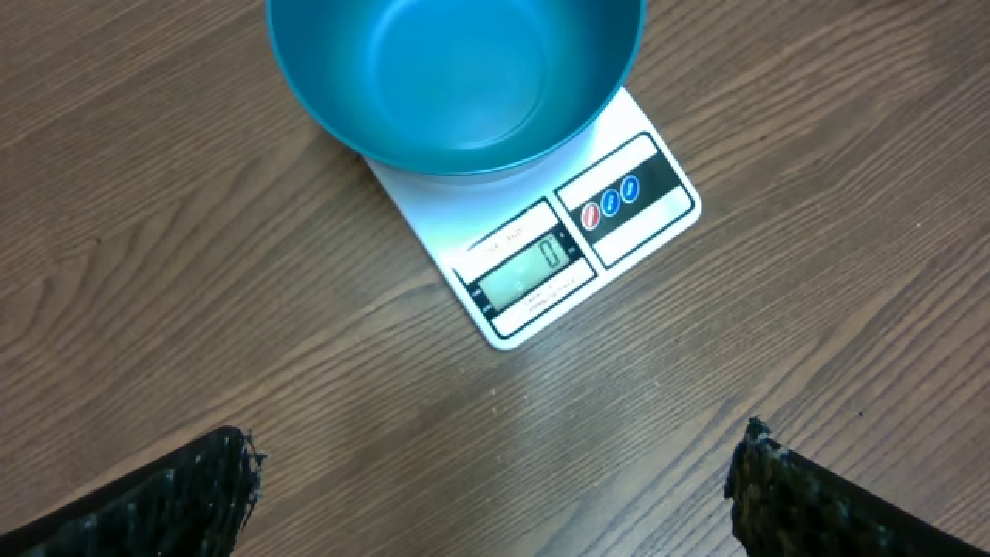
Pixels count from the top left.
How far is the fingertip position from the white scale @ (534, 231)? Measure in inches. 8.1 inches
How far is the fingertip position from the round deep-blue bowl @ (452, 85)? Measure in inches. 9.3 inches
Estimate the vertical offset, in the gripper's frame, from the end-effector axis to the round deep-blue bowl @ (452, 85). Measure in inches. up: 1.8 inches
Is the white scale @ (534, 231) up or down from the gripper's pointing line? down
